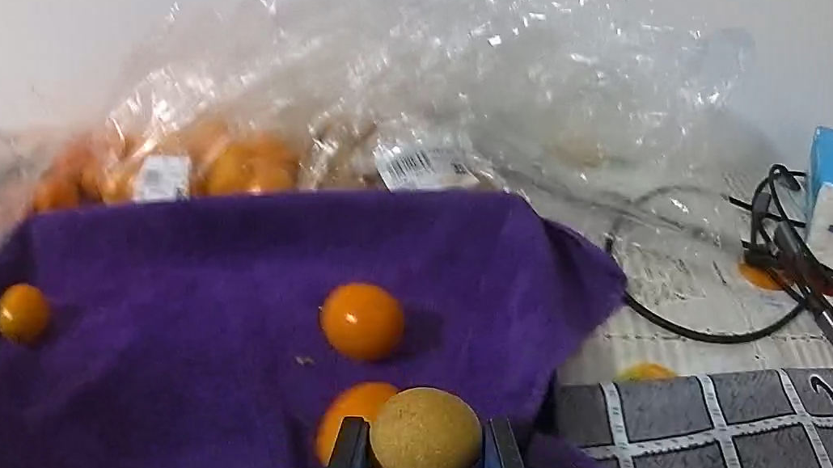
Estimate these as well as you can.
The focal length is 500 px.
Input: When a scanner sweeps this picture from top to bottom, does it reach the round orange fruit at (359,315) later than the tan round fruit at (426,436)?
Output: no
Input: To stretch a string straight from the camera to one object, which needs the longer string, the tan round fruit at (426,436) or the round orange fruit at (359,315)?
Output: the round orange fruit
